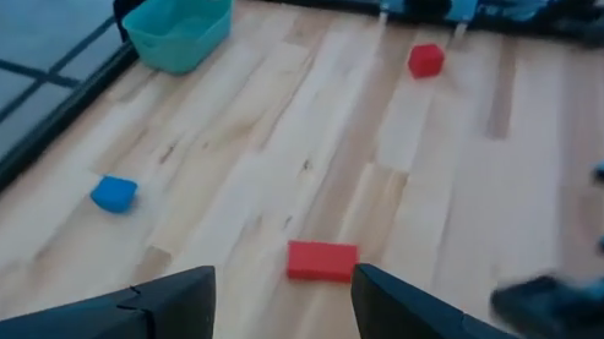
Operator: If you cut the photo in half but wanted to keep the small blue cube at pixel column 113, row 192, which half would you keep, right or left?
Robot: left
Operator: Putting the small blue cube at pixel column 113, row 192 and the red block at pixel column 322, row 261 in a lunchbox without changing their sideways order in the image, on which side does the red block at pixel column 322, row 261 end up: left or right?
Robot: right
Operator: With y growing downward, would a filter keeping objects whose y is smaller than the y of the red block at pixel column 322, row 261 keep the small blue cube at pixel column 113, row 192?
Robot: yes
